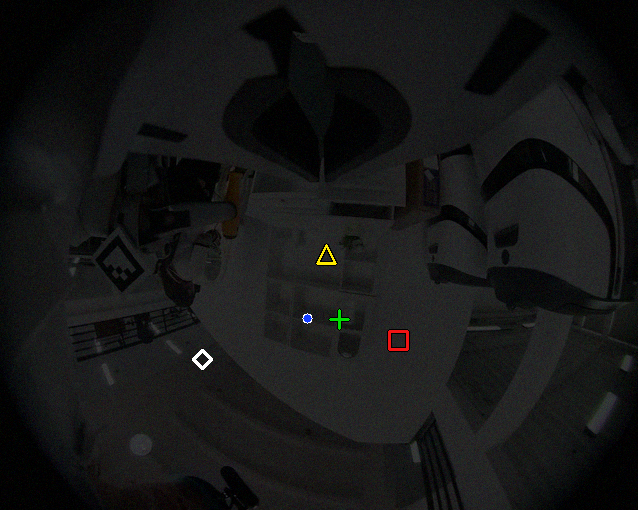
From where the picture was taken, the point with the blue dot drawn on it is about 1.32 m away.
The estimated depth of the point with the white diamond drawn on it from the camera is 3.25 m.
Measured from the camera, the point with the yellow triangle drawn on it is 1.48 m away.
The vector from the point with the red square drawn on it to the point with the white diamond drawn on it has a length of 5.30 m.
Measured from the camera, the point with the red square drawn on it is 1.29 m away.
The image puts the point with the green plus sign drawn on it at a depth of 1.19 m.
